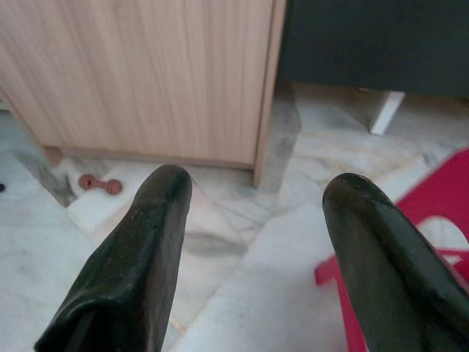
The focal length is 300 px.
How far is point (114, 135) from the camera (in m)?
0.723
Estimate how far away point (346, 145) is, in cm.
94.2
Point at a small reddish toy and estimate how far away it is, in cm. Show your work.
Position in the image: (89, 182)
Endpoints: (78, 180), (121, 188)
Size in the image = sqrt((121 - 78)^2 + (188 - 180)^2) = 44 px
Actual size: about 12.0 cm
Depth = focal length * actual size / size in the image = 300 * 12.0 / 44 = 81.8 cm
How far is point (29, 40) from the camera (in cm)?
54.9
